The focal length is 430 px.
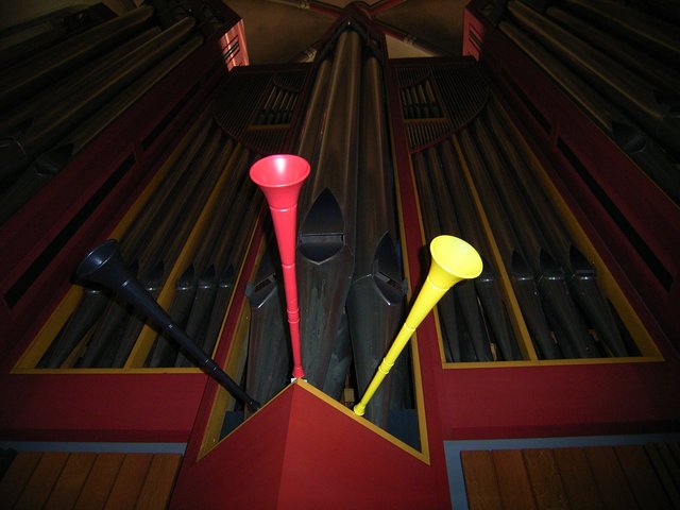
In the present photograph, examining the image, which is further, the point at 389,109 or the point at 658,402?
the point at 389,109

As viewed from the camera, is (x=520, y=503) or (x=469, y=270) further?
(x=520, y=503)

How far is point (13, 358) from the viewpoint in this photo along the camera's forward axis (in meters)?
2.37

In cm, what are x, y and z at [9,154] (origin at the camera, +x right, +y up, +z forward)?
(-216, 65, 279)

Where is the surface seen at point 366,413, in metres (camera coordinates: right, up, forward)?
(0.11, -0.70, 1.89)

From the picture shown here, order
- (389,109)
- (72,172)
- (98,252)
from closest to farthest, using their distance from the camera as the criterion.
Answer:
(98,252), (72,172), (389,109)

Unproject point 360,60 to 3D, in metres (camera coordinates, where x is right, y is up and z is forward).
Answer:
(0.24, 2.24, 4.90)

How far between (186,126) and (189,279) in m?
2.56

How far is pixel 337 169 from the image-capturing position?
8.71ft

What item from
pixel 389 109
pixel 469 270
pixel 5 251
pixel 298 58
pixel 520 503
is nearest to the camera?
pixel 469 270

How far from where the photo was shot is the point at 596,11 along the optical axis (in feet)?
14.5

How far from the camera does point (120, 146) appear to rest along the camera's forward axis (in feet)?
11.6

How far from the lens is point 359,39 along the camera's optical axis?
5.28 m

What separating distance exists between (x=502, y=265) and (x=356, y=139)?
140 centimetres

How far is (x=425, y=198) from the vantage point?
11.9 ft

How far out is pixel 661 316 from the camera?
2.30 m

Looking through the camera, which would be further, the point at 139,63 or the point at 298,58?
the point at 298,58

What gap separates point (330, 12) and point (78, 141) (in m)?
6.50

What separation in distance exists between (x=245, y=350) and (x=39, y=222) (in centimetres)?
152

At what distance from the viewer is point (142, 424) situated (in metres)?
2.12

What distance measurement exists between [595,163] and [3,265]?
3.75 m

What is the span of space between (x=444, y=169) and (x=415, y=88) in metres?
2.03

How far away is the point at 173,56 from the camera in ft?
15.9
